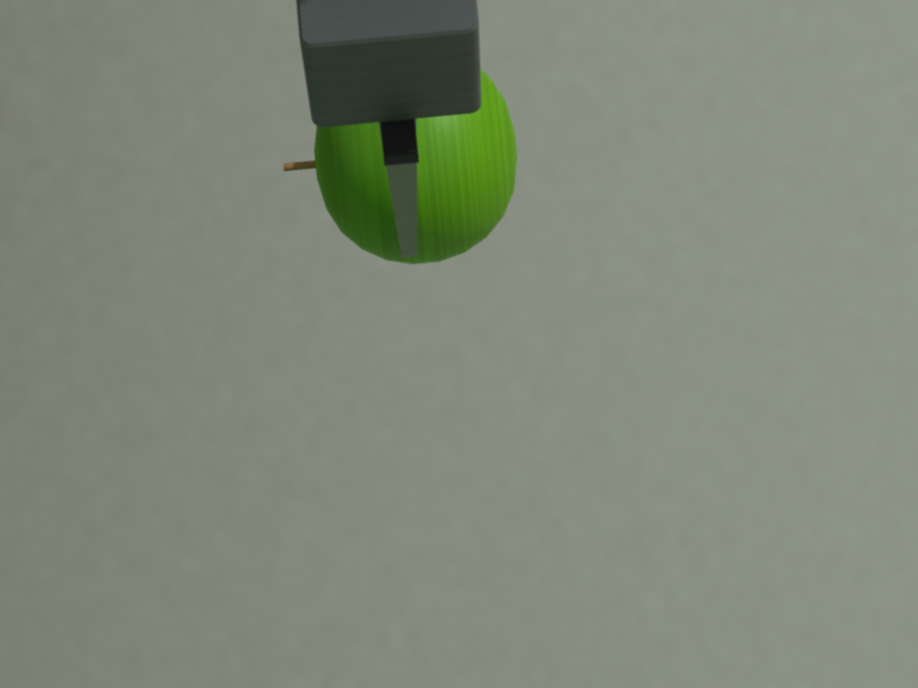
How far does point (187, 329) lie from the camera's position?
6.057ft

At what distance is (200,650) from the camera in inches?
69.55

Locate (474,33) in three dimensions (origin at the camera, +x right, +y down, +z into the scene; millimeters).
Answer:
(4, -79, 742)

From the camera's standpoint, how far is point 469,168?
2.933 feet

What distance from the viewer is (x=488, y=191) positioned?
90.1 cm

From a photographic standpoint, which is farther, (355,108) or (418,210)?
(418,210)

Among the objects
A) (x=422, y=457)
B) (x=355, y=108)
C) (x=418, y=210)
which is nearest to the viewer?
(x=355, y=108)

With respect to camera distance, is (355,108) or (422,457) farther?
(422,457)

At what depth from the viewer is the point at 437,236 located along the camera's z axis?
90.2cm

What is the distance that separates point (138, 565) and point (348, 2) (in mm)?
1080

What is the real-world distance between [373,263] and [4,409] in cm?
25.0

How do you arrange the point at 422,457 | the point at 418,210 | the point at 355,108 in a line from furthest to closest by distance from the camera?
the point at 422,457
the point at 418,210
the point at 355,108

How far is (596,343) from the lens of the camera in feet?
6.035

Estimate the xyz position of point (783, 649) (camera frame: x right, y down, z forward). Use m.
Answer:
(0.196, 0.184, 1.763)

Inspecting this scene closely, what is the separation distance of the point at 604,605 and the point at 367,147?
91.7 cm

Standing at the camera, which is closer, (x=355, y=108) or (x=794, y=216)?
(x=355, y=108)

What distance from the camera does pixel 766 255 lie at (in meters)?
1.861

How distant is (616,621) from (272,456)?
0.776 ft

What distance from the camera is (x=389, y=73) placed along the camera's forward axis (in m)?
0.756

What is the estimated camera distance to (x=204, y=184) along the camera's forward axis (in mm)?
1884

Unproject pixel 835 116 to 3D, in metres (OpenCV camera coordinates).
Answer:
(0.244, -0.147, 1.897)

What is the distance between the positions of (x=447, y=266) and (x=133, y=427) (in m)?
0.224
